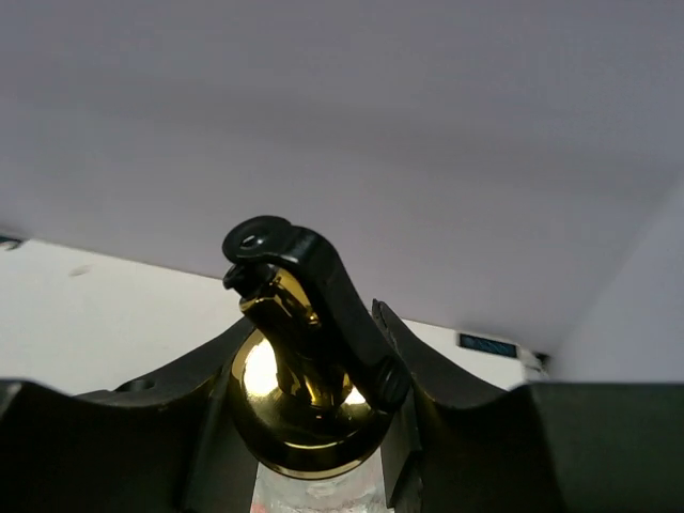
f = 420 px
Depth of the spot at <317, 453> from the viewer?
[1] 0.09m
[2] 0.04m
1
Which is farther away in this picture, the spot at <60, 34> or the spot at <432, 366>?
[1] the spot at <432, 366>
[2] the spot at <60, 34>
2
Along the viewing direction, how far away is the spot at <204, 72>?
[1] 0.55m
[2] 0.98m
1
